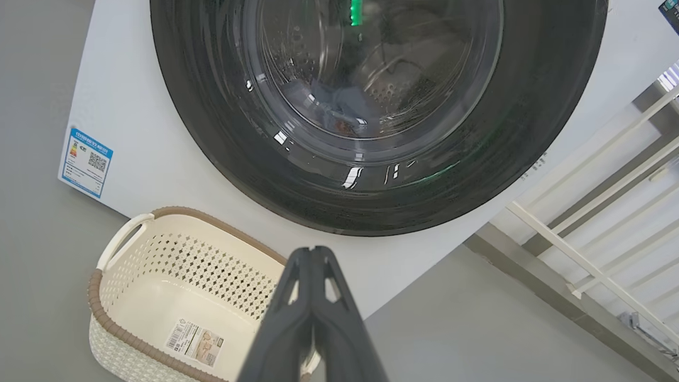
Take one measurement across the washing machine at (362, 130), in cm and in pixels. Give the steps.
Physical size ≈ 69.5 cm
Opposite edges: (67, 130), (596, 130)
Size in pixels = 596 - 67 = 529 px
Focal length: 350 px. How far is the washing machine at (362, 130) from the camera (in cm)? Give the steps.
Distance = focal length · physical size / size in pixels = 350 · 69.5 / 529 = 46.0 cm
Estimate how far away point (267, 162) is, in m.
0.439
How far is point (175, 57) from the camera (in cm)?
38.2
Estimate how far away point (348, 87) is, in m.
0.444
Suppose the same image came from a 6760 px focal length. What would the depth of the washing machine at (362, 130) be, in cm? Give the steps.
Distance = focal length · physical size / size in pixels = 6760 · 69.5 / 529 = 888.1 cm
